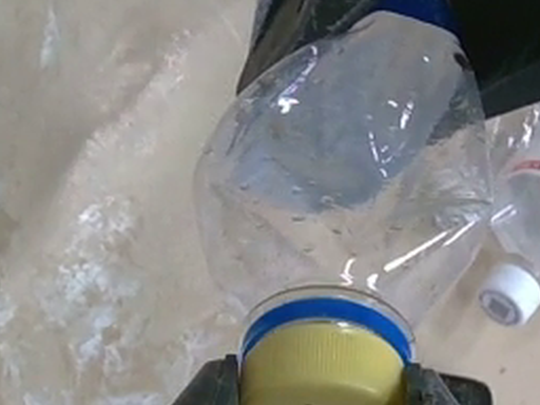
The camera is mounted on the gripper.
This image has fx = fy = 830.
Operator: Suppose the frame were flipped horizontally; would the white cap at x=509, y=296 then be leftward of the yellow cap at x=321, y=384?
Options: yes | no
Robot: yes
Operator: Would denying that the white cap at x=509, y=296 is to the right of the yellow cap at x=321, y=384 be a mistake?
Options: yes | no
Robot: yes
